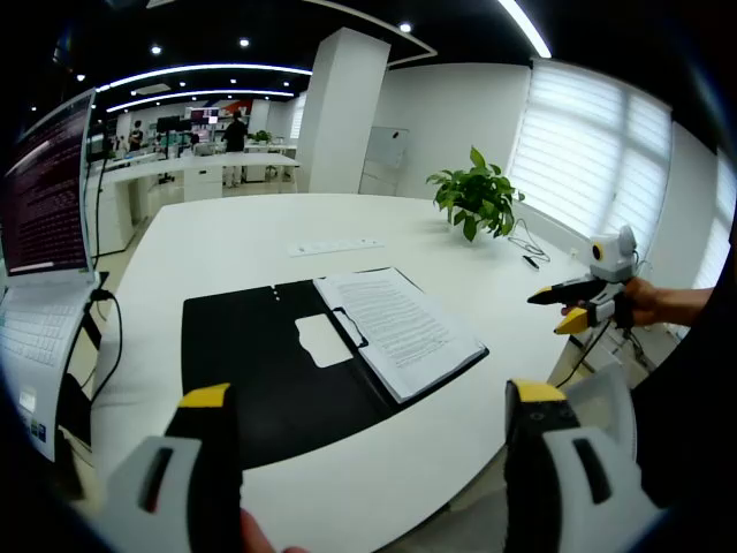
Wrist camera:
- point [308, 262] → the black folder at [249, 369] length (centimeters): 32
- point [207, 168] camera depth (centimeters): 166
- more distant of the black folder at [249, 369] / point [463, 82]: point [463, 82]
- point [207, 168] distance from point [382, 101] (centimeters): 292
